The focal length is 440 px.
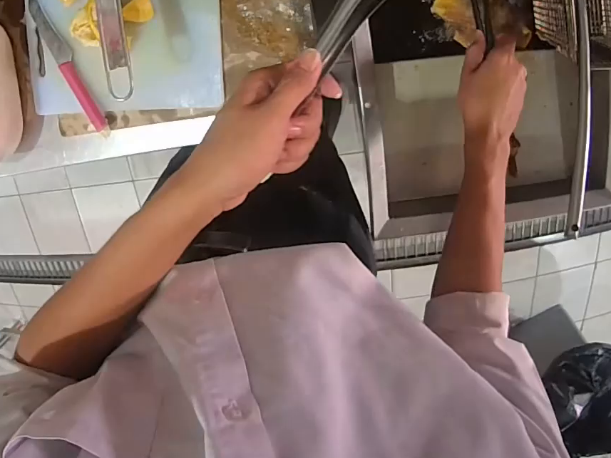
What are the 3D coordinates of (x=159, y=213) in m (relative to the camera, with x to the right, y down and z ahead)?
(-0.101, -0.010, 0.293)

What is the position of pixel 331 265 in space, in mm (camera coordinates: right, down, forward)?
(21, 30, 360)

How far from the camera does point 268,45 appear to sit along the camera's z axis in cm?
49.1

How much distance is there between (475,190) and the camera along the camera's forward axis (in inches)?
17.64

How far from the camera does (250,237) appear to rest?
474 mm

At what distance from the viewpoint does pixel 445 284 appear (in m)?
0.466

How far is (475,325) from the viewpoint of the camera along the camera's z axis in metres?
0.417

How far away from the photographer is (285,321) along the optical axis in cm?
29.6

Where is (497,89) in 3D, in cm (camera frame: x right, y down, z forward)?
(21.7, -14.5, 43.5)

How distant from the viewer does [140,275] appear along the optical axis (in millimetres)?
310

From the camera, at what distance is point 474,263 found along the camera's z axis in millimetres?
439

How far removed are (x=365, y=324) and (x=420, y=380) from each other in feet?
0.219

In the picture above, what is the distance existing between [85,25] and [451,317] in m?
0.530

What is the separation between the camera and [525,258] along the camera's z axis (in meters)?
1.555

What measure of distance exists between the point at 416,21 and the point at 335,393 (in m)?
0.529

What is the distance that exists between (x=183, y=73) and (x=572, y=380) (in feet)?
4.721
